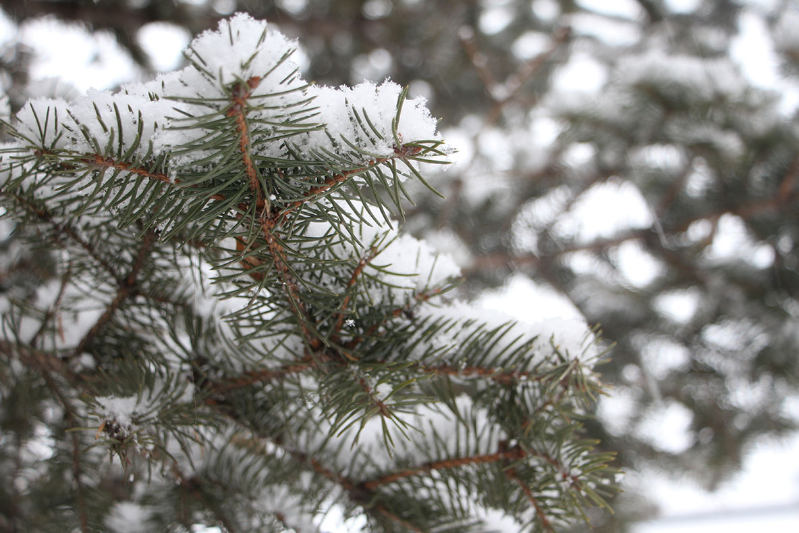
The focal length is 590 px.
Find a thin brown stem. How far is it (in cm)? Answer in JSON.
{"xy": [120, 295], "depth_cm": 25.4}
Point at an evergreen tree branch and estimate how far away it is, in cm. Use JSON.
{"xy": [446, 464], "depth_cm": 26.0}
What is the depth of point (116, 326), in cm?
26.5
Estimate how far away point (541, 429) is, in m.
0.24
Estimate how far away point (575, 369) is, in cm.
22.7
